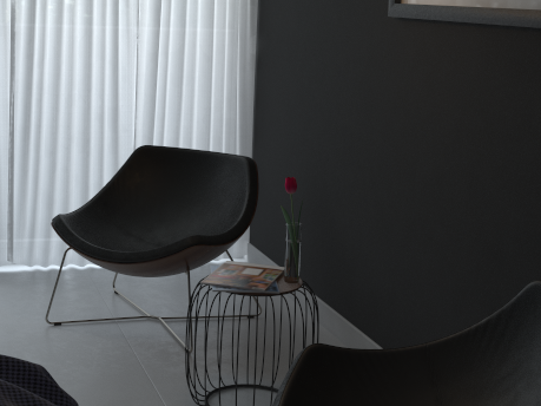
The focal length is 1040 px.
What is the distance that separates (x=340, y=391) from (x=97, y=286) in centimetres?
236

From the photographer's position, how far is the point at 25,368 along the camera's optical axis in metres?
2.21

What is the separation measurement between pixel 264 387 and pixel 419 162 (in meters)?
0.97

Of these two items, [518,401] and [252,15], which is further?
[252,15]

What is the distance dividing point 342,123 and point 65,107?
153 cm

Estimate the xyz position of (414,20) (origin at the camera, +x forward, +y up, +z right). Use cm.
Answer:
(364, 64, 51)

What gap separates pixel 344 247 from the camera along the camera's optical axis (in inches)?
169

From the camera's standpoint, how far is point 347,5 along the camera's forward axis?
420 cm

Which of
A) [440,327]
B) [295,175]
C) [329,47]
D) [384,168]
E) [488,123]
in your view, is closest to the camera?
[488,123]

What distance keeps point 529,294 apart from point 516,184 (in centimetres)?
41

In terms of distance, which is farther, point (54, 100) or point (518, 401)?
point (54, 100)

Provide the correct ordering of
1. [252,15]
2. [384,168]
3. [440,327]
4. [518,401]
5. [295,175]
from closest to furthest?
[518,401] < [440,327] < [384,168] < [295,175] < [252,15]

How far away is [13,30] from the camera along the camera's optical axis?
490 cm

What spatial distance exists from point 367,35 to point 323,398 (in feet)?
5.62

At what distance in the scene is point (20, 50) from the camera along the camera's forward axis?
498 centimetres

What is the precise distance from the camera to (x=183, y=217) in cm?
464

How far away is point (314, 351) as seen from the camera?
2856 mm

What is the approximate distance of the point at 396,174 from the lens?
382cm

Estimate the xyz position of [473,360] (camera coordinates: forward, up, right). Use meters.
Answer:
(2.83, -0.41, 0.54)

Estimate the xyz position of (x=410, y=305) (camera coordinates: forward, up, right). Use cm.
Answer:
(375, -36, 49)

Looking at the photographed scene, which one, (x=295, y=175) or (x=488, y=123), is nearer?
(x=488, y=123)

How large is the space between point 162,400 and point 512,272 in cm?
130

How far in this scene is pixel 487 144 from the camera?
3208 millimetres
